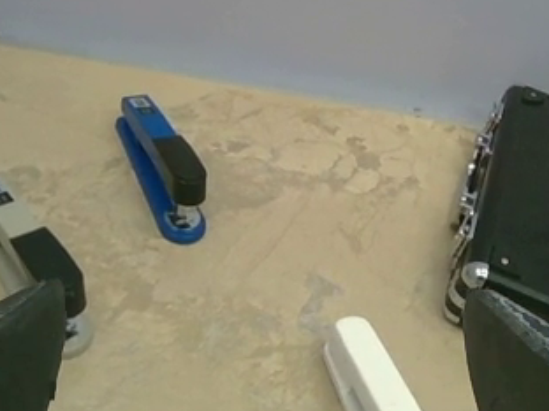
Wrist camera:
Q: If I'm looking through this camera, how far away is the surface at x=326, y=338 in inches? Format: JSON
A: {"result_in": 19.9}
Q: Tell me which of the surface at x=344, y=304 and the surface at x=502, y=11 sits nearer to the lens. Format: JSON
A: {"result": "surface at x=344, y=304"}
Q: I'm checking: the surface at x=39, y=201 further than 9.1 inches from the camera? Format: JSON
A: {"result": true}
Q: How far into the scene is the surface at x=273, y=229, counting from the camera in inches? Format: JSON
A: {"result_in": 22.5}
Q: Tell me the distance from the camera to the surface at x=76, y=43. Use inches. Format: JSON
A: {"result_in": 27.8}
Q: Give the depth of the surface at x=175, y=301 relative to the camera. Use inches. Format: JSON
A: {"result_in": 19.8}
Q: Compute the norm of the vector from the surface at x=175, y=301 to the surface at x=344, y=304. Use inches. Format: JSON
A: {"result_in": 5.1}
